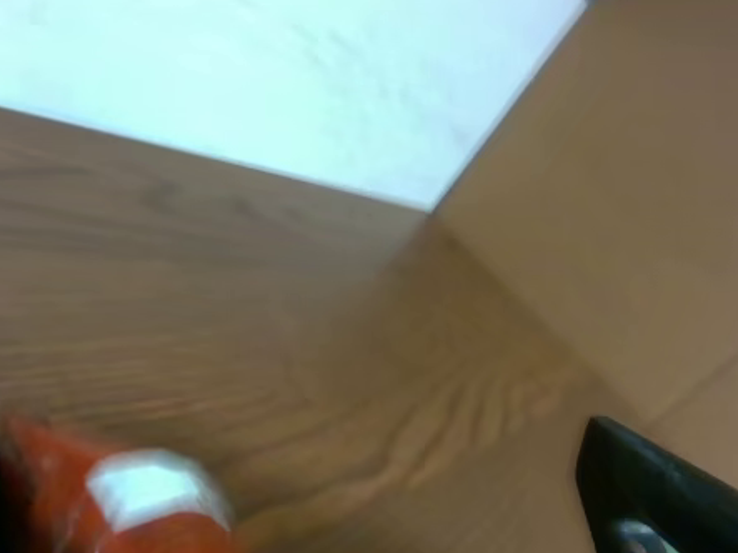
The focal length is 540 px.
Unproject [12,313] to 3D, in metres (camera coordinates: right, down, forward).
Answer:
(-0.173, 0.018, 0.245)

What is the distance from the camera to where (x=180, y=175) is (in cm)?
47.0

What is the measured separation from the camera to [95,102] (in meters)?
0.397

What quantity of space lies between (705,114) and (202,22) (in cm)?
58.3

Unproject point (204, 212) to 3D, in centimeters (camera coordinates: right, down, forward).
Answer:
(-13.9, -5.4, 44.4)

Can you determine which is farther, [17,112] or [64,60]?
[17,112]

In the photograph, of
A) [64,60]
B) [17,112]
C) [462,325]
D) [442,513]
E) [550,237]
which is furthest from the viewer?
[550,237]

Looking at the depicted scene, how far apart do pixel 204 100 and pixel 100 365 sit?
0.287 meters

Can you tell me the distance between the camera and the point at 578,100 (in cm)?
74.2

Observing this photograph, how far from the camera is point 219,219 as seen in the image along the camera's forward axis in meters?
0.449

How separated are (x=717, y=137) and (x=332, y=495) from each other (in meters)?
0.632

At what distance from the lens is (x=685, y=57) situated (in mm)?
677

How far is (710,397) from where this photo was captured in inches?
26.56

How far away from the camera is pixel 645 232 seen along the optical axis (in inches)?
27.79

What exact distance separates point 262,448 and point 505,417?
0.258m

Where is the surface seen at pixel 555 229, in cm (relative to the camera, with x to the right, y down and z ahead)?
(25.1, -6.5, 76.3)

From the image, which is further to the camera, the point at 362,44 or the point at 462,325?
the point at 462,325

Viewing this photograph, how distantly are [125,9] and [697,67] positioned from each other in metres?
0.639

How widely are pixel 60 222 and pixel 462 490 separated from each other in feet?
1.003

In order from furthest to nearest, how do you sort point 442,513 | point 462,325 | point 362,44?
point 462,325 → point 362,44 → point 442,513

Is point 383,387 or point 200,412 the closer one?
point 200,412

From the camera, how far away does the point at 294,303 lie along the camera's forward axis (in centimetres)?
41.3

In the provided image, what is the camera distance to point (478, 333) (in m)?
0.589
